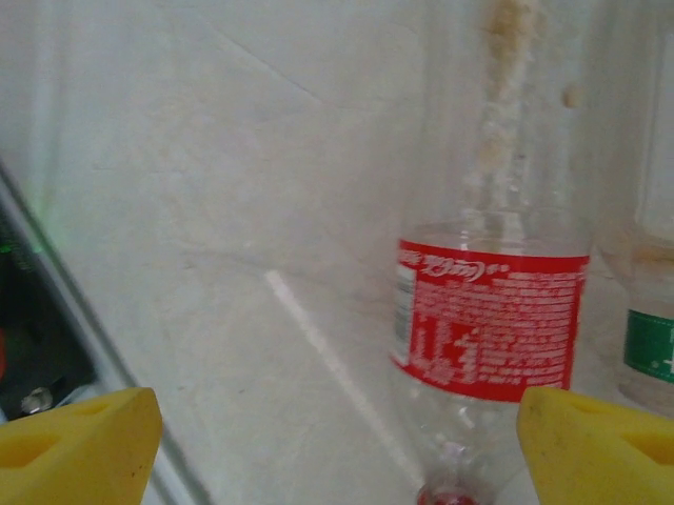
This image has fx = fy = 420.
- Which would the camera see as farther away: the red-label bottle at pixel x=491, y=326 or pixel x=335, y=450?
= pixel x=335, y=450
- Depth of pixel x=127, y=257 from the viewer? I need it in cm. No need to be exact. Digits only.
= 23
- Estimate depth: pixel x=566, y=168. I need it in cm. No need to be exact. Digits only.
= 17
- How far is pixel x=144, y=97 to the red-label bottle at pixel x=491, y=326? I need it in cm. No need to be exact. Digits only.
= 21
- Is pixel x=623, y=384 less than 10 cm out from the lens? Reply YES or NO.
= NO
- Between pixel x=127, y=257 and pixel x=581, y=471, how far is it? I need it in cm. No need to be exact. Digits only.
= 23
- how far pixel x=335, y=450 from pixel x=623, y=384
I need it in cm. No need to be exact. Digits only.
= 13
